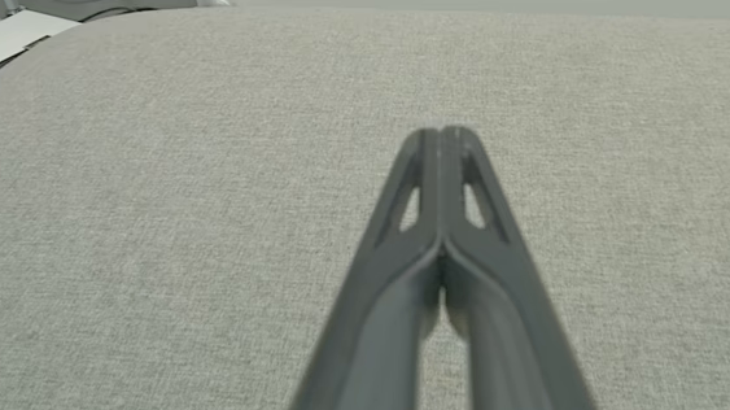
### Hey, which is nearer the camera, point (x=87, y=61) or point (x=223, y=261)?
Point (x=223, y=261) is nearer.

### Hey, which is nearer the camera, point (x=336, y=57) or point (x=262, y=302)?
Point (x=262, y=302) is nearer.

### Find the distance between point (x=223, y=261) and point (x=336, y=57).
Roughly 6.9 inches.

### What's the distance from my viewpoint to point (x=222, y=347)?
10.2 inches from the camera.

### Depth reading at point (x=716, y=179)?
Approximately 11.6 inches.

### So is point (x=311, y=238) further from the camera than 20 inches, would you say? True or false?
false

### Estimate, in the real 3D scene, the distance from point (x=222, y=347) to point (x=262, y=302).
About 0.9 inches.

